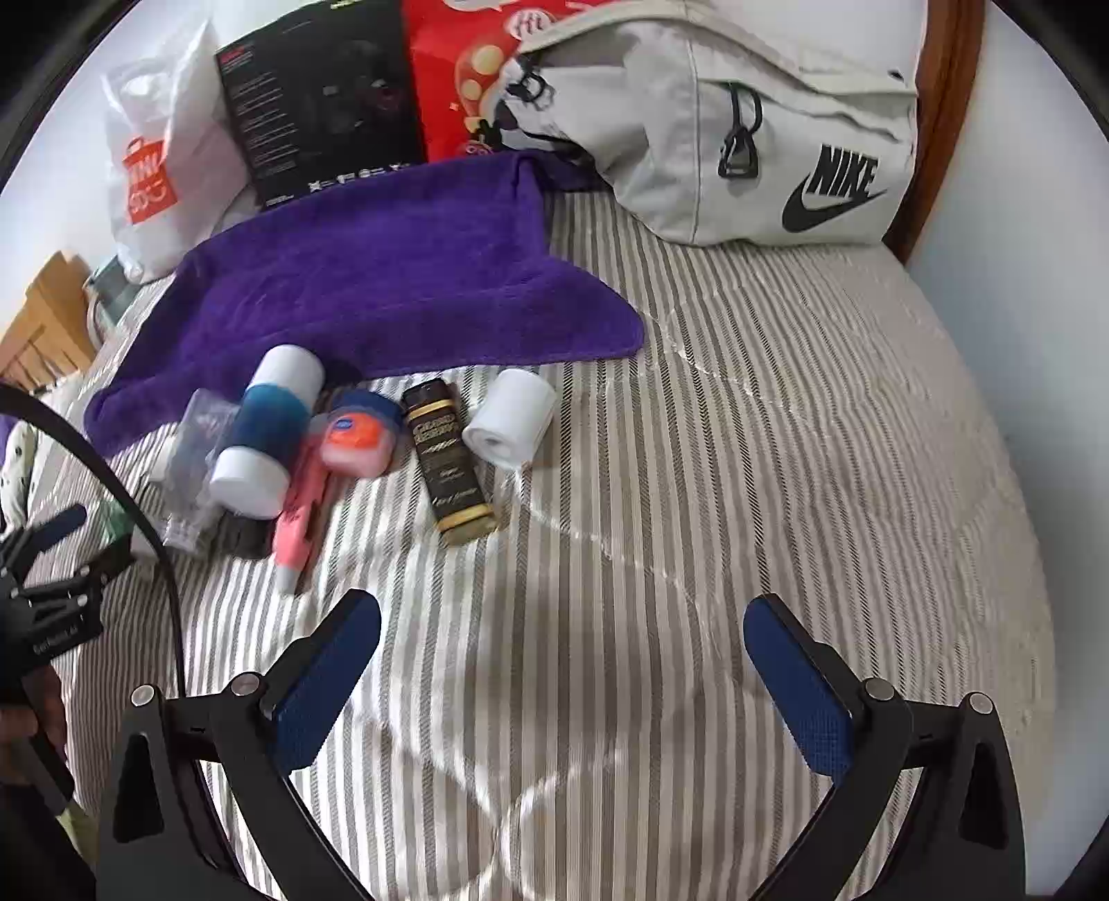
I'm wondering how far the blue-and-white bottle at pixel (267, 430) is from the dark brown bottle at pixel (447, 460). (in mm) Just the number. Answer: 81
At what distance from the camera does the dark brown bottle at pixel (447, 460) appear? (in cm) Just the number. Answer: 16.9
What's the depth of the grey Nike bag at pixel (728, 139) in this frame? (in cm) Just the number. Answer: 18.4
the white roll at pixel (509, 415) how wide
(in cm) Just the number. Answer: 2.8
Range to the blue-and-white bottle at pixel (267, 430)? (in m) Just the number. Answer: 0.147
